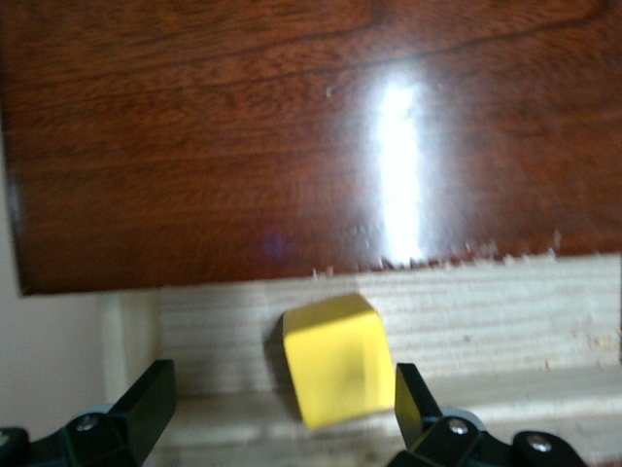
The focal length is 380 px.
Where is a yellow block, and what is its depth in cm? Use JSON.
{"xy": [338, 358], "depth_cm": 18.1}
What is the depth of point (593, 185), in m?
0.147
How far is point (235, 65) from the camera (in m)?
0.138
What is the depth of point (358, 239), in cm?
14.1
